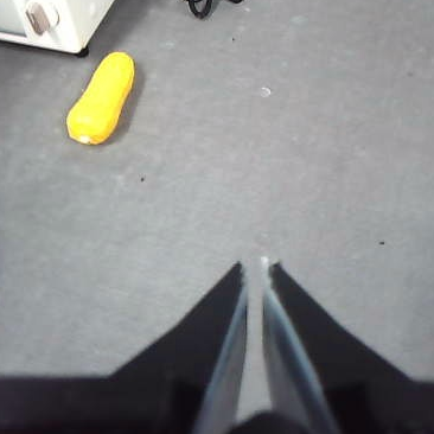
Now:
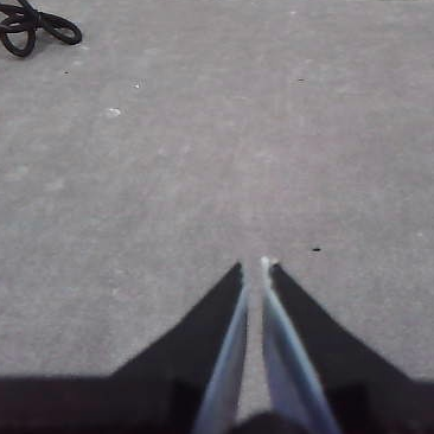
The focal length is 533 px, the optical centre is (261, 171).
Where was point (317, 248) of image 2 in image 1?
[382, 241]
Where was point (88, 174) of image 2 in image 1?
[249, 152]
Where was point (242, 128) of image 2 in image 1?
[354, 124]
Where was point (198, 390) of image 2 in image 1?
on the gripper
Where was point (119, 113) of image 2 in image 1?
[269, 93]
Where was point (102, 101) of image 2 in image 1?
[258, 78]
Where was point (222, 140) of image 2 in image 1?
[338, 134]
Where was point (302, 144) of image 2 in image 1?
[395, 148]
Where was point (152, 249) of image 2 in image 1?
[285, 222]
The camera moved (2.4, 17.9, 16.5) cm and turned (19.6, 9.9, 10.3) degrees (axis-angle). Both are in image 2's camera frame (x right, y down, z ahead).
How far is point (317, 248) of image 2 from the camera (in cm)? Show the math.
In image 1: (382, 241)
Lens distortion: small
Without the rotation = (382, 241) rotated by (-19.6, -9.9, -10.3) degrees = (324, 421)
Disparity in y = 421 - 248 = 173 px
Pixels from centre = 421 - 171 = 250 px
Depth = (focal length · move down - pixels from centre · move ahead) / disparity = (533 · 17.9 - 250 · 16.5) / 173 = (9540.7 - 4125) / 173 = 5415.7 / 173 = 31.3 cm
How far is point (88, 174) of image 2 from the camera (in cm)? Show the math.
In image 1: (249, 152)
Lens distortion: small
Without the rotation = (249, 152) rotated by (-19.6, -9.9, -10.3) degrees = (166, 352)
Disparity in y = 352 - 174 = 178 px
Pixels from centre = 352 - 171 = 181 px
Depth = (focal length · move down - pixels from centre · move ahead) / disparity = (533 · 17.9 - 181 · 16.5) / 178 = (9540.7 - 2986.5) / 178 = 6554.2 / 178 = 36.8 cm
